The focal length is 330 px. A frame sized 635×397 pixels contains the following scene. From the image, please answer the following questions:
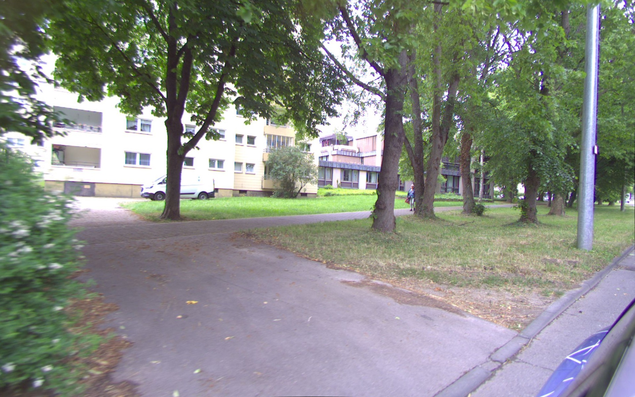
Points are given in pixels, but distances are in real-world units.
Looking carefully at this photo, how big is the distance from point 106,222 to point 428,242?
385 inches

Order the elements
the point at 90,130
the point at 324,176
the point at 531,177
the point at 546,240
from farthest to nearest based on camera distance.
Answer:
the point at 324,176
the point at 90,130
the point at 531,177
the point at 546,240

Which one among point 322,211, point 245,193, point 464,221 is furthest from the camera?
point 245,193

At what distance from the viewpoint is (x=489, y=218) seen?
17.6m

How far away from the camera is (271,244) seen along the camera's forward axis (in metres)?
7.80

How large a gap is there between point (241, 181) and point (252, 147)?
11.1ft

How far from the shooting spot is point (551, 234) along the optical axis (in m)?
10.8

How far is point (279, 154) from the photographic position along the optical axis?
1189 inches

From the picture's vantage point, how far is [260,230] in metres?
9.61

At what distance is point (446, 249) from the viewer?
290 inches

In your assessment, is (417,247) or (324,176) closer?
(417,247)

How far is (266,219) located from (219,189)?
17531mm

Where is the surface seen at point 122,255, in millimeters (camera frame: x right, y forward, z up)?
(-3535, 6093, -1093)

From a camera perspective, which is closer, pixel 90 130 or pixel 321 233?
pixel 321 233

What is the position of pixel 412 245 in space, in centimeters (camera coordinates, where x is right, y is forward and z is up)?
(239, 790, -117)

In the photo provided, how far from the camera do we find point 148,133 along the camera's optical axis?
86.3 feet

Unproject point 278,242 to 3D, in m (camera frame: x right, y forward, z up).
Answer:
(-0.82, 7.89, -1.11)

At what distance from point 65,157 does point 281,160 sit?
54.5ft

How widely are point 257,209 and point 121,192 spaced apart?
15.1 m

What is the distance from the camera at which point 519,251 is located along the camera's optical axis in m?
7.43

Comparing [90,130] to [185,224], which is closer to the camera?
[185,224]

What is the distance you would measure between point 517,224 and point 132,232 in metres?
14.5

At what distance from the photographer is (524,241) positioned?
9094 millimetres
